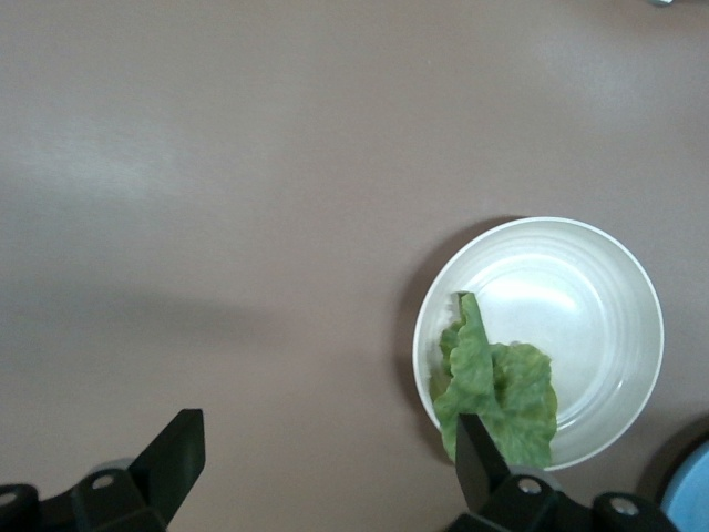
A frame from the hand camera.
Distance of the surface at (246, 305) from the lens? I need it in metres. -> approx. 0.331 m
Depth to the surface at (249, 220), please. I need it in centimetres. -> approx. 32.6 cm
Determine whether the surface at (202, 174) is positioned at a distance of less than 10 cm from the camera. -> no
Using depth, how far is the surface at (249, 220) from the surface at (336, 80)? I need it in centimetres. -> approx. 12.4 cm
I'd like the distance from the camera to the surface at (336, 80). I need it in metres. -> approx. 0.322 m
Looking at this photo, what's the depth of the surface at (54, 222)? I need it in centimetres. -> approx. 31.4 cm
